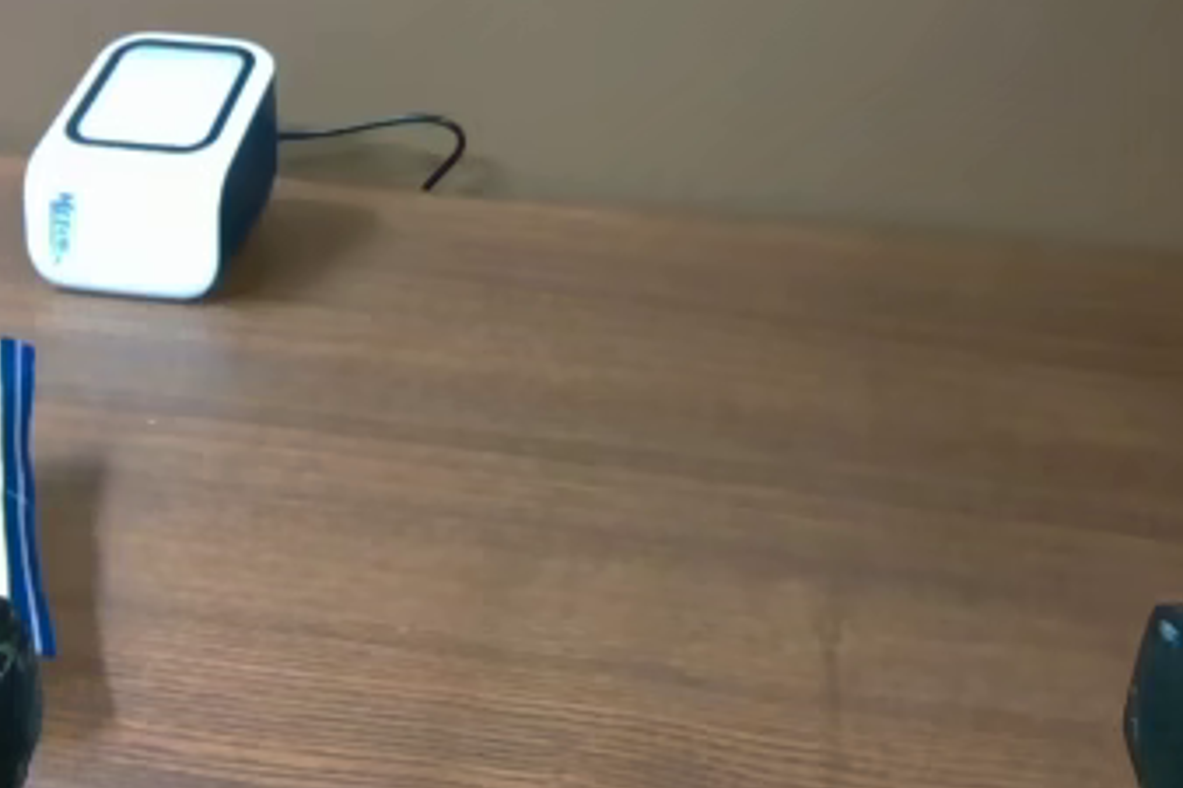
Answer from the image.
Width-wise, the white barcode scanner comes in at 0.106 meters.
